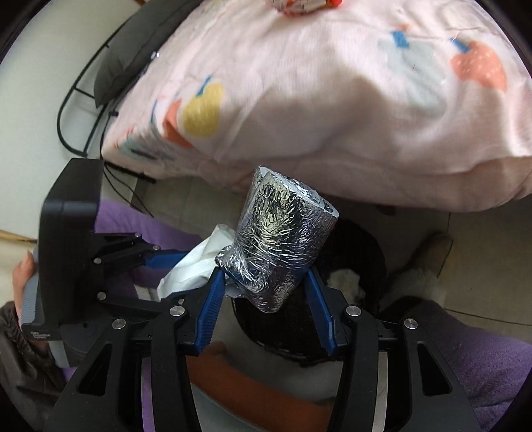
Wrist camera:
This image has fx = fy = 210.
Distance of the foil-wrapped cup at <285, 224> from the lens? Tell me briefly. From the viewpoint of this photo, the foil-wrapped cup at <285, 224> is 9.7 centimetres away.
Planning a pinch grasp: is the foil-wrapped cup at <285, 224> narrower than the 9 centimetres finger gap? yes
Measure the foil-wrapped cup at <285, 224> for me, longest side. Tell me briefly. The longest side of the foil-wrapped cup at <285, 224> is approximately 6.7 centimetres.
